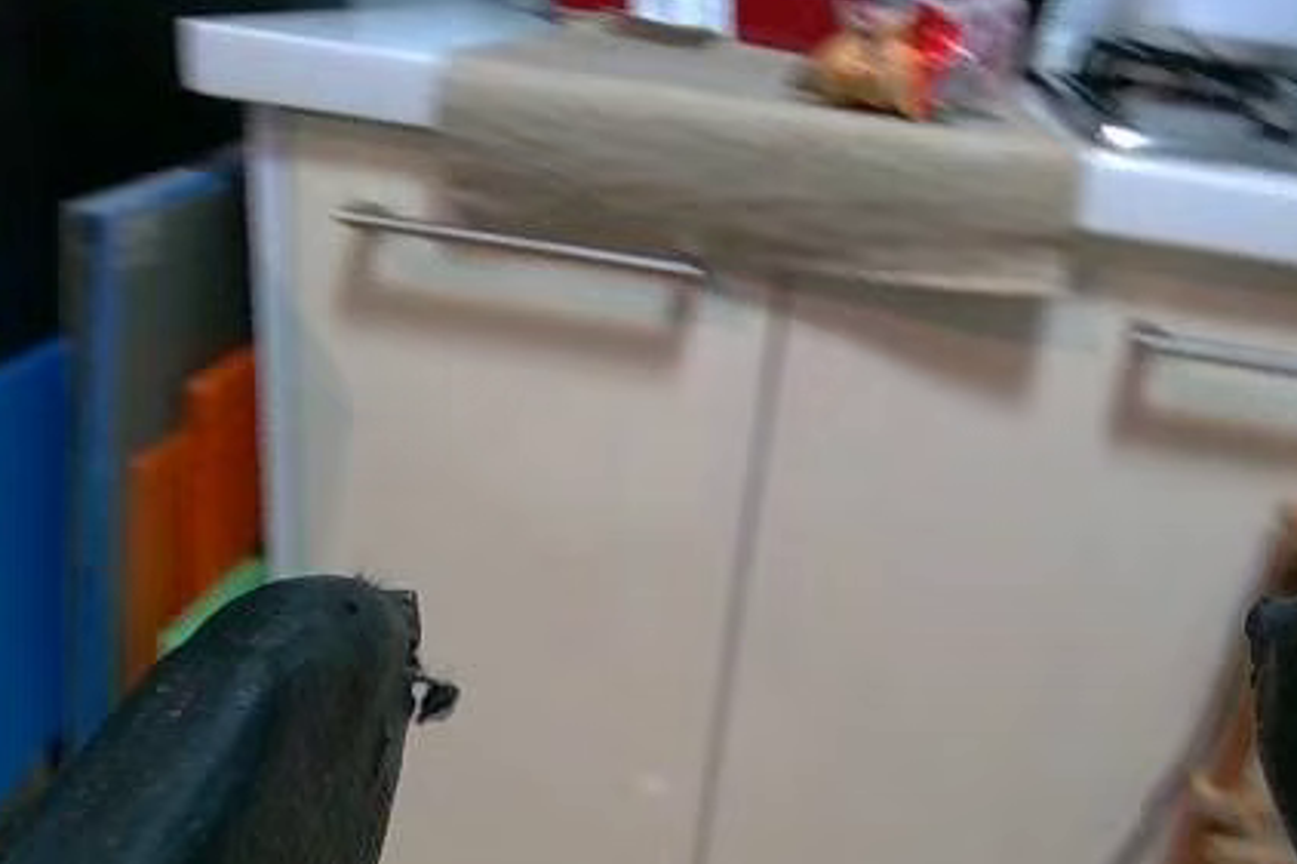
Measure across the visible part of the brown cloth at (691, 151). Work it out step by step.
Actual size ≈ 31.8 cm
Opposite edges: (444, 116), (1071, 206)
Size in pixels = √((1071 − 444)² + (206 − 116)²) = 633 px
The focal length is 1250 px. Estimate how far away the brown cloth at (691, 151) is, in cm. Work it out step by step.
Distance = focal length × actual size / size in pixels = 1250 × 31.8 / 633 = 62.8 cm
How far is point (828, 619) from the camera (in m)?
0.75
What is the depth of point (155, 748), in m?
0.07
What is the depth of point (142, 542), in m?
0.70
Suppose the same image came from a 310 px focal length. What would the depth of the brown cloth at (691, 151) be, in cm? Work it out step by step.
Distance = focal length × actual size / size in pixels = 310 × 31.8 / 633 = 15.6 cm
